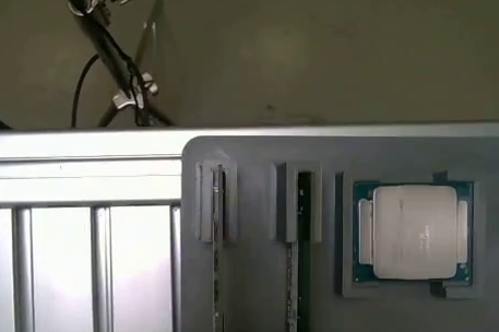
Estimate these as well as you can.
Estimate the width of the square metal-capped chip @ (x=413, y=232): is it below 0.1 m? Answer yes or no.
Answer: Yes.
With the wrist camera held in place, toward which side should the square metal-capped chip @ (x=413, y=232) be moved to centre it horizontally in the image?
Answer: Left.
